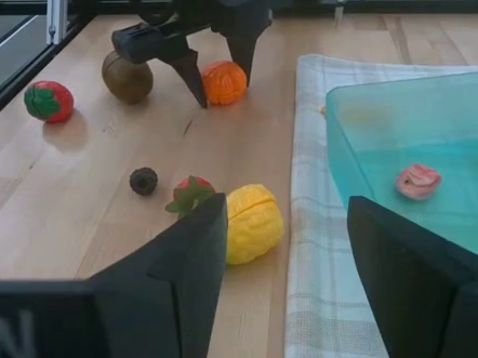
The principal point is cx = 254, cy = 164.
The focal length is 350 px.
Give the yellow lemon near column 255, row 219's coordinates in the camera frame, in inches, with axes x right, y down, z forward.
(0.1, 1.5, 9.1)
